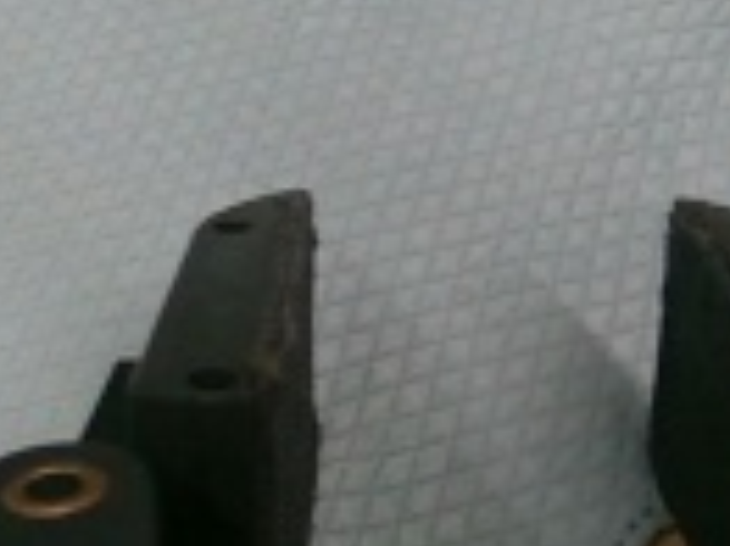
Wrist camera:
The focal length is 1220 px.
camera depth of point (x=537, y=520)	10.7 cm
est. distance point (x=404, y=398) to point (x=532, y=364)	1.3 cm
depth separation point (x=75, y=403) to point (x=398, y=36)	2.2 cm
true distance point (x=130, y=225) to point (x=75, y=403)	2.0 cm
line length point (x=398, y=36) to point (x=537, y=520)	5.5 cm
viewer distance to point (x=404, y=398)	11.3 cm
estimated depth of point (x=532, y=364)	11.4 cm
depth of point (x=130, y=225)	12.1 cm
